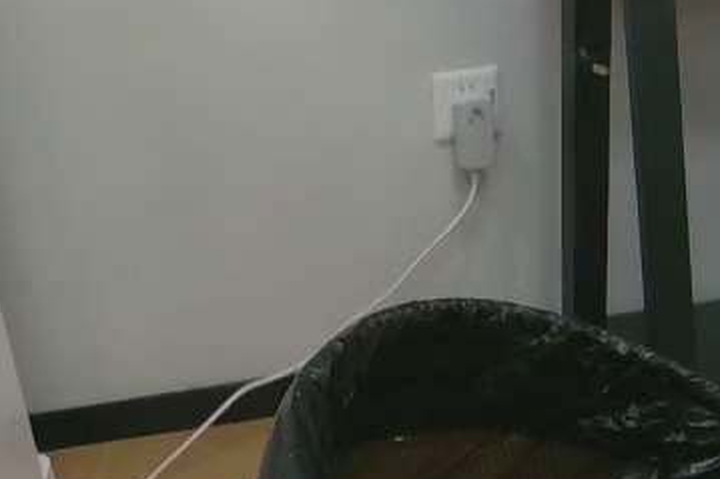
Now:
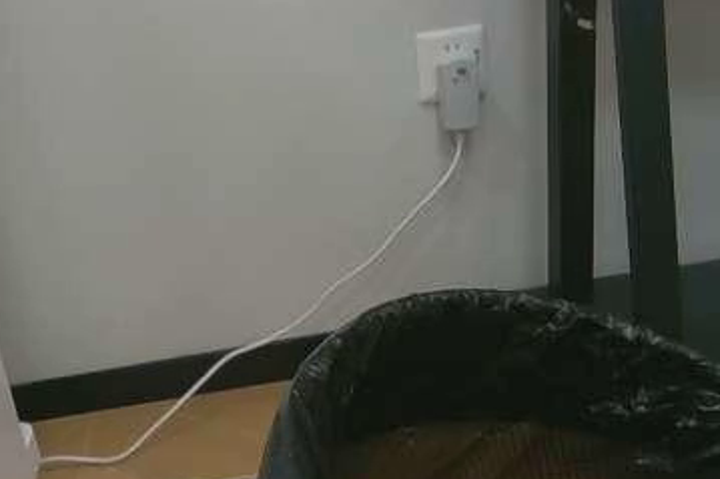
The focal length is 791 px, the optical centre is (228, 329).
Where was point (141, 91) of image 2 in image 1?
[161, 127]
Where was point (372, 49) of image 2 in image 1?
[388, 88]
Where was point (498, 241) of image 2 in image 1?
[512, 277]
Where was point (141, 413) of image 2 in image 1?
[157, 445]
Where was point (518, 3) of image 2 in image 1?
[532, 44]
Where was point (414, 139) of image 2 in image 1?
[429, 176]
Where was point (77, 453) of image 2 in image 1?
out of view
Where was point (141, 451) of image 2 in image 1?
out of view
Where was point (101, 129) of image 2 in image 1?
[121, 164]
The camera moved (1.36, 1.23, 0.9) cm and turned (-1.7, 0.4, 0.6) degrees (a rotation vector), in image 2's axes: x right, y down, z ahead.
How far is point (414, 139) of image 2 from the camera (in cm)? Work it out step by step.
In image 1: (429, 176)
Lens distortion: small
Without the rotation = (429, 176) rotated by (1.7, -0.4, -0.6) degrees = (423, 150)
Disparity in y = 150 - 139 = 11 px
Pixels from centre = 150 - 329 = -179 px
Depth = (focal length * move down - pixels from centre * move ahead) / disparity = (791 * 1.23 - (-179) * 0.9) / 11 = (972.93 - (-161.1)) / 11 = 1134.03 / 11 = 103.1 cm
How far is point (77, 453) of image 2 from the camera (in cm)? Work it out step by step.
In image 1: out of view, so can't triangulate
Depth: about 102.8 cm
